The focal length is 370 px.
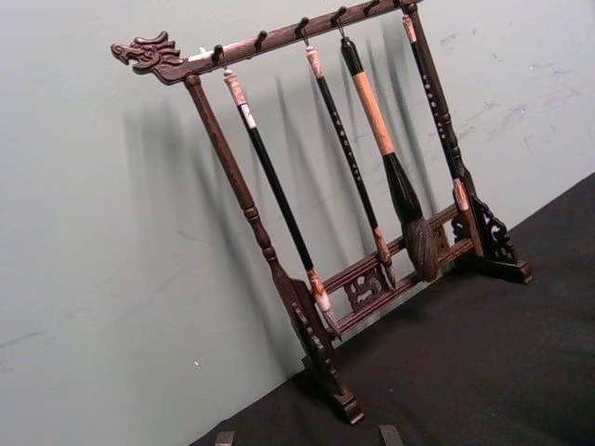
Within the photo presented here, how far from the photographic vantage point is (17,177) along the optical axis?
1.371ft

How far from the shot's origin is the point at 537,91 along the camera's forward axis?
2.139ft

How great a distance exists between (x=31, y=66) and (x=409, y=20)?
44.7 cm

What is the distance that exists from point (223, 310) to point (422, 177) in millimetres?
364

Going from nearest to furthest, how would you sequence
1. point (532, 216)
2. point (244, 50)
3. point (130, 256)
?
point (244, 50) < point (130, 256) < point (532, 216)

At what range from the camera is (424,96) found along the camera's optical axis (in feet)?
1.880

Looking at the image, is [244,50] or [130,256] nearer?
[244,50]

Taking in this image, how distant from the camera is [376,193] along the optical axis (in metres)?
0.549

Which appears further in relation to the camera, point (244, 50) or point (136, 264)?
point (136, 264)

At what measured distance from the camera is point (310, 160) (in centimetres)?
51.8

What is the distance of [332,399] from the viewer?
1.348 ft

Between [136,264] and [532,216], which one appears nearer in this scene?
[136,264]

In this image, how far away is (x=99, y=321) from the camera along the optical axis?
1.466ft

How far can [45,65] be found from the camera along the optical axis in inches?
16.62

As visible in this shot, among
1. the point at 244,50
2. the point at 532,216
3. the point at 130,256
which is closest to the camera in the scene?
the point at 244,50

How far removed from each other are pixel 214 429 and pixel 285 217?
313mm

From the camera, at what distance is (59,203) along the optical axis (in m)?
0.432

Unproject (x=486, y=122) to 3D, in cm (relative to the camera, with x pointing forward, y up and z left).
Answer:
(61.9, 16.2, -31.9)

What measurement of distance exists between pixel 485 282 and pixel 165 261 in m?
0.446

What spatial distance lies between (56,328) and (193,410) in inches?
7.96

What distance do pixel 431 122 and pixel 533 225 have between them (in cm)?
23.7

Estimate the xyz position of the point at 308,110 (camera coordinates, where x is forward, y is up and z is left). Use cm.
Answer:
(51.2, 15.0, -1.3)

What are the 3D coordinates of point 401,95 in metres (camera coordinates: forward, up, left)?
(0.561, 0.188, -0.157)
